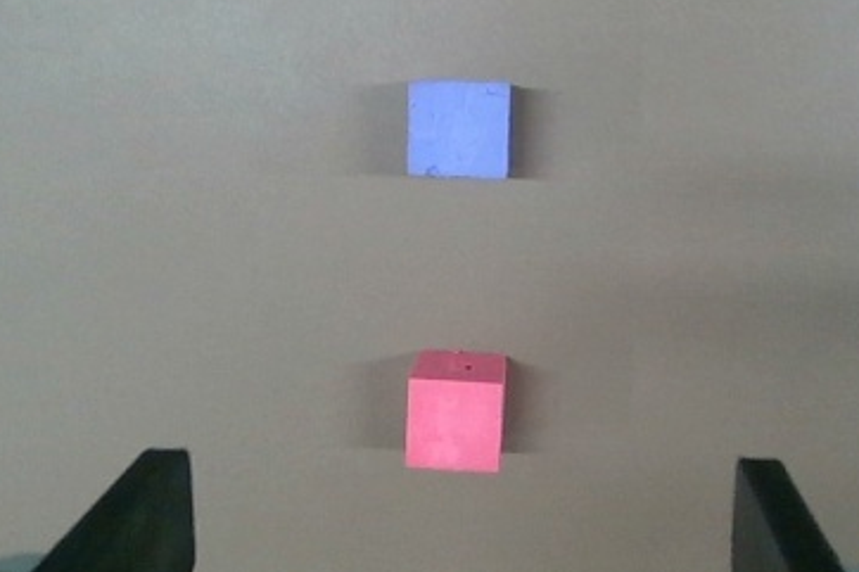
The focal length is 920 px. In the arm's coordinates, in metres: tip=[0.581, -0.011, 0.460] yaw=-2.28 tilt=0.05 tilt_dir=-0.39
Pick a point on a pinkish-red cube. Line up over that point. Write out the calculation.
Pinkish-red cube: pixel (456, 414)
Spot straight below the gripper: (519, 223)
Error right in the image ≈ -0.041 m
Error up in the image ≈ -0.115 m
Image right, in the arm's axes = (cos(yaw), sin(yaw)) = (cos(-2.28), sin(-2.28)) = (-0.651, -0.759)
Image up, in the arm's axes = (-sin(yaw), cos(yaw)) = (0.759, -0.651)
Move = error right × image right + error up × image up = -0.041 × (-0.651, -0.759) + (-0.115) × (0.759, -0.651) = (-0.061, 0.106) m
Goal = tip + move = (0.581, -0.011) + (-0.061, 0.106) = (0.520, 0.095) m
Distance to move = √((-0.061)² + 0.106²) = 0.122 m
Lined up already (within 0.02 m)? 0.122 ≥ 0.02, so no
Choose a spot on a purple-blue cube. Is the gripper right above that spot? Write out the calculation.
Purple-blue cube: pixel (461, 129)
Spot straight below the gripper: (519, 223)
Error right in the image ≈ -0.032 m
Error up in the image ≈ 0.065 m
Image right, in the arm's axes = (cos(yaw), sin(yaw)) = (cos(-2.28), sin(-2.28)) = (-0.651, -0.759)
Image up, in the arm's axes = (-sin(yaw), cos(yaw)) = (0.759, -0.651)
Move = error right × image right + error up × image up = -0.032 × (-0.651, -0.759) + 0.065 × (0.759, -0.651) = (0.070, -0.018) m
Goal = tip + move = (0.581, -0.011) + (0.070, -0.018) = (0.651, -0.029) m
Distance to move = √(0.070² + (-0.018)²) = 0.072 m
Lined up (within 0.02 m)? 0.072 ≥ 0.02, so no
